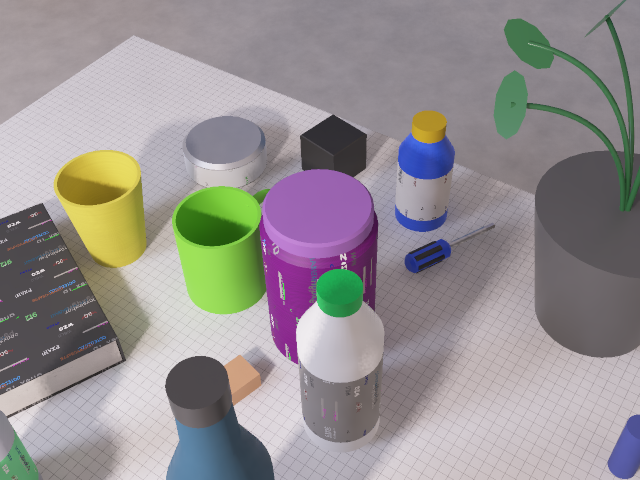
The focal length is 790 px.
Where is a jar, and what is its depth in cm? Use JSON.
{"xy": [313, 244], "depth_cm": 54.8}
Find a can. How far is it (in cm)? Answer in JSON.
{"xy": [225, 152], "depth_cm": 79.5}
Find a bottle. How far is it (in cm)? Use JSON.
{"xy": [340, 364], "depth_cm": 52.2}
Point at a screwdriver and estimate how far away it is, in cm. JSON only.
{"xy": [438, 251], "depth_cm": 72.0}
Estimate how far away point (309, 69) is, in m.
2.092
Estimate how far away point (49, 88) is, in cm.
206.2
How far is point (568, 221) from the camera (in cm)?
59.3
